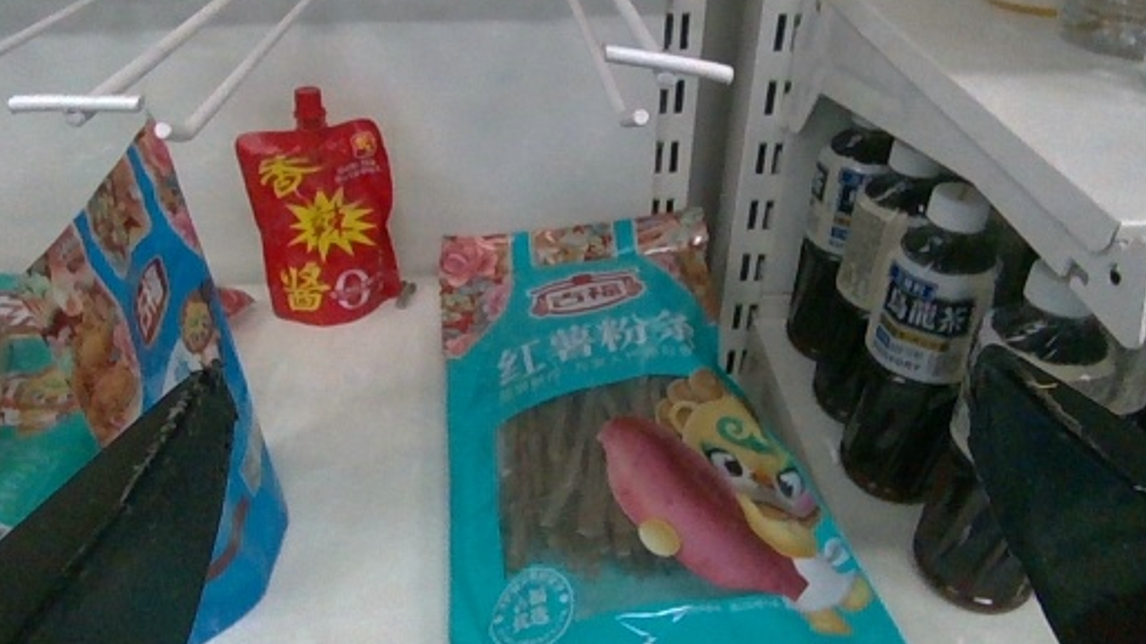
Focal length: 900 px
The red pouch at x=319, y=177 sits sixty centimetres from the camera.
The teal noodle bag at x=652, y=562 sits forty-two centimetres from the camera.
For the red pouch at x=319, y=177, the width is nine centimetres.
